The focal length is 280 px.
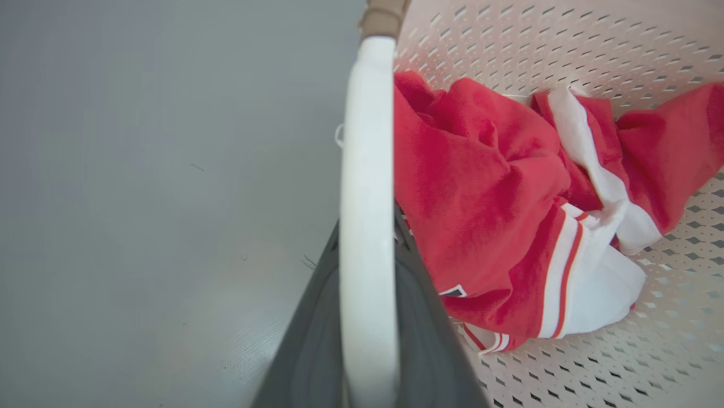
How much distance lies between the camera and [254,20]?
1.248 feet

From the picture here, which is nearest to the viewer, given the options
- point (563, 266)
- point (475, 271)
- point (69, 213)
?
point (475, 271)

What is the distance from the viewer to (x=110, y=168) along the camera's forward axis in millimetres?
324

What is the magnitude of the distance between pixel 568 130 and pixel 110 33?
518mm

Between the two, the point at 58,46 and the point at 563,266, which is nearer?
the point at 563,266

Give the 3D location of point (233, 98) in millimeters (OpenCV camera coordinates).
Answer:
(-167, -127, 360)

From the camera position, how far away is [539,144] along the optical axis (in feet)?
0.47

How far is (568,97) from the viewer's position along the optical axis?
18.7cm

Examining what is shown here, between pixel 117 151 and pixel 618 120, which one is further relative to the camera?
pixel 117 151

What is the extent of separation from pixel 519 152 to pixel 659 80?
14.1 cm

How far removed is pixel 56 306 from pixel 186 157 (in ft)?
0.71

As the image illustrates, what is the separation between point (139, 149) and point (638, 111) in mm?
494

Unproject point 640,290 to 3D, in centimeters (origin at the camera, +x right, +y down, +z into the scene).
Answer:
(21.6, 7.3, 20.3)

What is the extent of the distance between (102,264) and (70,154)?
5.45 inches

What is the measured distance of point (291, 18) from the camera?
389mm

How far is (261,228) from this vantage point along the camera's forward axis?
0.34 m

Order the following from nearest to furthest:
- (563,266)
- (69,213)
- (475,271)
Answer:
(475,271) → (563,266) → (69,213)

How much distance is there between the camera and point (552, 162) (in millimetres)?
133

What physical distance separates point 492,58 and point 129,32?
43.9 cm

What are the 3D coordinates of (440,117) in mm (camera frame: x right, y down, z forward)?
(38, -37, 132)

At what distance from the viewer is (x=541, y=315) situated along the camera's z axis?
0.524 ft

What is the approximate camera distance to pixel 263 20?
0.38m

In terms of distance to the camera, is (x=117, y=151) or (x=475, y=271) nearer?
(x=475, y=271)
